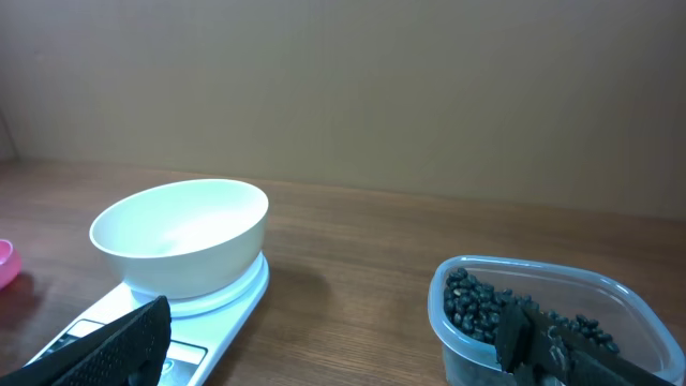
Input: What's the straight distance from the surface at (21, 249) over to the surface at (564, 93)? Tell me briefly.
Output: 80.0 cm or so.
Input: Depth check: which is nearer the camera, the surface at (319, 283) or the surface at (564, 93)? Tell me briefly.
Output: The surface at (319, 283), it seems.
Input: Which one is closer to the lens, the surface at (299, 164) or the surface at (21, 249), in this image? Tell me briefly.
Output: That would be the surface at (21, 249).
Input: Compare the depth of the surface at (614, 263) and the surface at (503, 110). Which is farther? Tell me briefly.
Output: Probably the surface at (503, 110).
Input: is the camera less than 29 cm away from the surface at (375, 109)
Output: no
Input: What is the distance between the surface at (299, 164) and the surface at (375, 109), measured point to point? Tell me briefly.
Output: roughly 18.3 cm
